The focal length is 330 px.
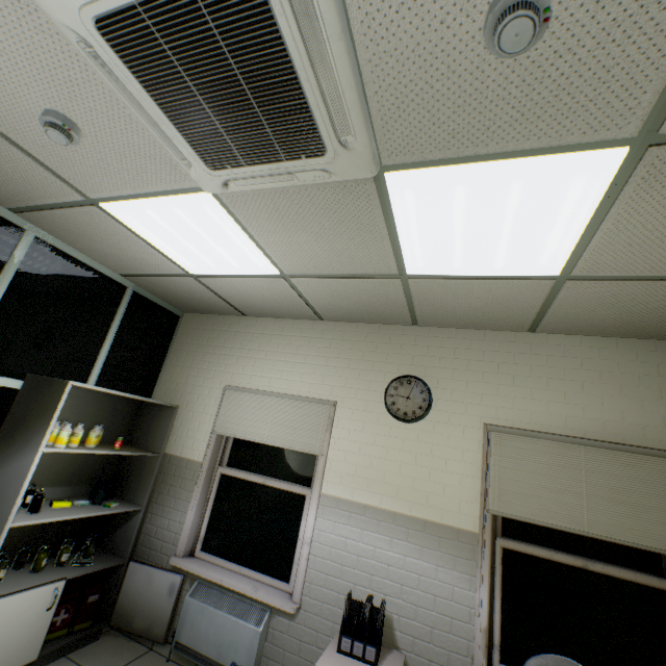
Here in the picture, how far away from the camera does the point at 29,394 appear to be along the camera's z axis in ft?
8.92

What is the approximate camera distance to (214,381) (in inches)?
153

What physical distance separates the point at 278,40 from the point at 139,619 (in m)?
4.37

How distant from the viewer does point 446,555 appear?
2.61 metres

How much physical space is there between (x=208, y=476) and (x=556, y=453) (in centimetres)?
323

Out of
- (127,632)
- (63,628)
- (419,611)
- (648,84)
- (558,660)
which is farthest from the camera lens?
(127,632)

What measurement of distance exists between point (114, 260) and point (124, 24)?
251cm

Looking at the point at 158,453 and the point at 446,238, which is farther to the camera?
the point at 158,453

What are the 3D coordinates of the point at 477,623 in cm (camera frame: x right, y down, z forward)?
(103, 209, 239)

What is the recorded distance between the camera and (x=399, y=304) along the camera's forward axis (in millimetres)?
2924

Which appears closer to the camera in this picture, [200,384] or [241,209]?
[241,209]

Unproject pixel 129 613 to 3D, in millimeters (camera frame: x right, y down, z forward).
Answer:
(-1878, 2589, 3074)

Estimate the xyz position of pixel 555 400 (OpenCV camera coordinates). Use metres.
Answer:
(1.83, 0.55, 2.75)

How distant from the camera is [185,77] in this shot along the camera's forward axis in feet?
4.10

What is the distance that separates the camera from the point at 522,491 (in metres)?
2.55

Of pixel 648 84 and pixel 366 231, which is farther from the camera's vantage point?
pixel 366 231

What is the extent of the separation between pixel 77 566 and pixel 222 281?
280cm

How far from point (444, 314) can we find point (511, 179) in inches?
61.5

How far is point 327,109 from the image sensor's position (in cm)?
127

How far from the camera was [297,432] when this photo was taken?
3.28 meters

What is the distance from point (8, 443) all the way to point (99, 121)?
254 centimetres

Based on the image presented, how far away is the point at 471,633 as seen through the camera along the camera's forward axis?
2.40 meters

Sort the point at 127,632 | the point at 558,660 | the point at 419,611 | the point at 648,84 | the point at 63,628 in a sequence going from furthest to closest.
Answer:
the point at 127,632, the point at 63,628, the point at 419,611, the point at 558,660, the point at 648,84
